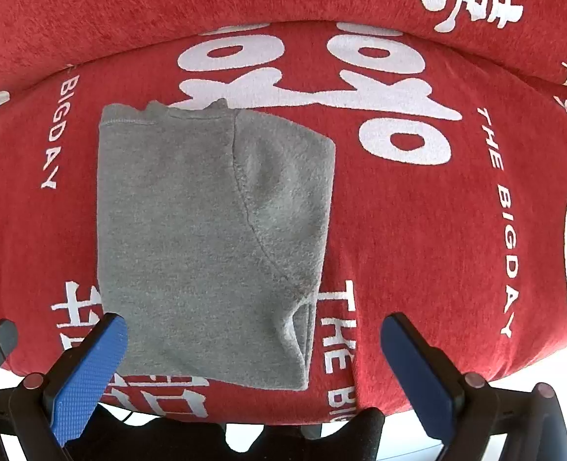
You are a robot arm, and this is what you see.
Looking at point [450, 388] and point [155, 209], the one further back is point [155, 209].
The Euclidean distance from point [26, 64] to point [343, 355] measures 22.3 inches.
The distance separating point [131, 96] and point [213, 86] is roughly 4.4 inches.
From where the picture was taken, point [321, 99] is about 12.7 inches away.
